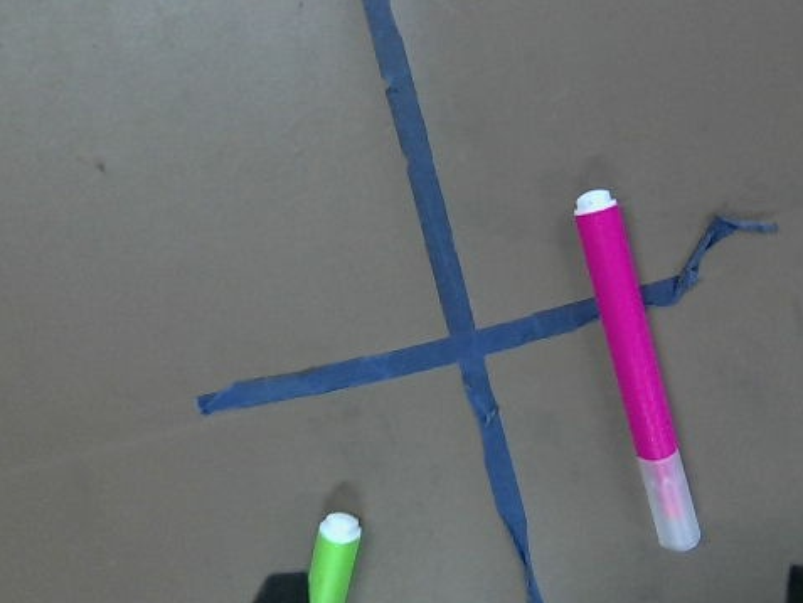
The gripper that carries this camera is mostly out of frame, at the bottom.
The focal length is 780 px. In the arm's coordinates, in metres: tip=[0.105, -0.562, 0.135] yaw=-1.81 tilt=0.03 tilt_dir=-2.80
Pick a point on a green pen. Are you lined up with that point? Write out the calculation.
Green pen: at (339, 533)
Spot straight below the gripper: (514, 423)
Gap right in the image ≈ -0.065 m
Gap up in the image ≈ -0.037 m
Image right, in the arm's axes = (cos(yaw), sin(yaw)) = (cos(-1.81), sin(-1.81)) = (-0.237, -0.972)
Image up, in the arm's axes = (-sin(yaw), cos(yaw)) = (0.972, -0.237)
Move = gap right × image right + gap up × image up = -0.065 × (-0.237, -0.972) + (-0.037) × (0.972, -0.237) = (-0.021, 0.072) m
New position = tip + move = (0.105, -0.562) + (-0.021, 0.072) = (0.084, -0.490) m
Length of the move = √((-0.021)² + 0.072²) = 0.075 m
Lined up (within 0.02 m)? 0.075 ≥ 0.02, so no
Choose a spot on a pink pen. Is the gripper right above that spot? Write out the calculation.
Pink pen: at (615, 282)
Spot straight below the gripper: (514, 423)
Gap right in the image ≈ 0.035 m
Gap up in the image ≈ 0.054 m
Image right, in the arm's axes = (cos(yaw), sin(yaw)) = (cos(-1.81), sin(-1.81)) = (-0.237, -0.972)
Image up, in the arm's axes = (-sin(yaw), cos(yaw)) = (0.972, -0.237)
Move = gap right × image right + gap up × image up = 0.035 × (-0.237, -0.972) + 0.054 × (0.972, -0.237) = (0.044, -0.047) m
New position = tip + move = (0.105, -0.562) + (0.044, -0.047) = (0.149, -0.609) m
Length of the move = √(0.044² + (-0.047)²) = 0.064 m
Lined up (within 0.02 m)? 0.064 ≥ 0.02, so no
